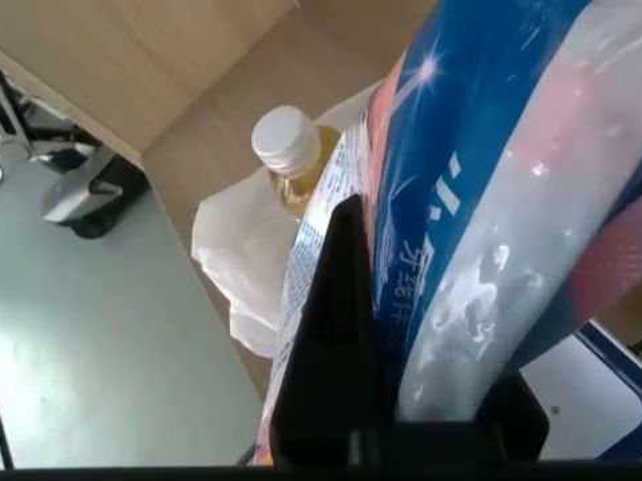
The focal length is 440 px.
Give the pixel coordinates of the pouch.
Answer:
[551,201]

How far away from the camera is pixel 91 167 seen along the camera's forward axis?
1790 millimetres

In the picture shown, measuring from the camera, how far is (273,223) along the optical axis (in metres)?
0.412

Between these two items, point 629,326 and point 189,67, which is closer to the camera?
point 629,326

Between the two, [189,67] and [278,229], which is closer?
[278,229]

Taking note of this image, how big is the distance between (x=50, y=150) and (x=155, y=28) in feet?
4.843

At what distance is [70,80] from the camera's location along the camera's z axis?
21.74 inches

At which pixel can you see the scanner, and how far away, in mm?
[633, 388], 276 mm

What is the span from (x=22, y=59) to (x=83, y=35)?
7.3 cm

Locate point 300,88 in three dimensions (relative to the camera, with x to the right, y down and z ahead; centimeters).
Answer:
(-2.5, -18.7, 54.0)

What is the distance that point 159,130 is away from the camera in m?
0.648

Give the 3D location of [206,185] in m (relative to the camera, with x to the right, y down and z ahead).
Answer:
(-0.137, -0.067, 0.531)

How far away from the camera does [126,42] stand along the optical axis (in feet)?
1.820

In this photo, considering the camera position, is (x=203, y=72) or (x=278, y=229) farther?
(x=203, y=72)

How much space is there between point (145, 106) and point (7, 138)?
4.309 feet

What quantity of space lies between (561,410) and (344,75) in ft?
1.343

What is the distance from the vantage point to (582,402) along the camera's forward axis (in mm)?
282

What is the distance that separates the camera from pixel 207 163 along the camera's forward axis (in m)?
0.549

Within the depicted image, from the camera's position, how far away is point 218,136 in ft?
1.852
